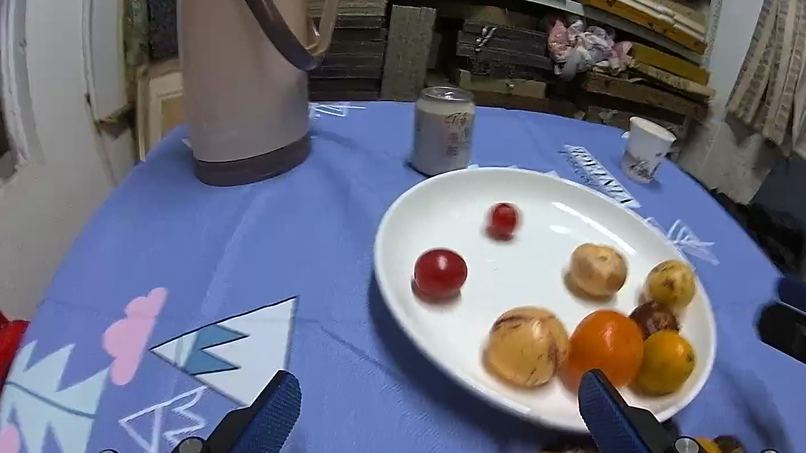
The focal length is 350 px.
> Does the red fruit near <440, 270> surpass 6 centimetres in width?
No.
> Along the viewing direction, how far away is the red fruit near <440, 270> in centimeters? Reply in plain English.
The red fruit near <440, 270> appears at a camera distance of 21.3 centimetres.
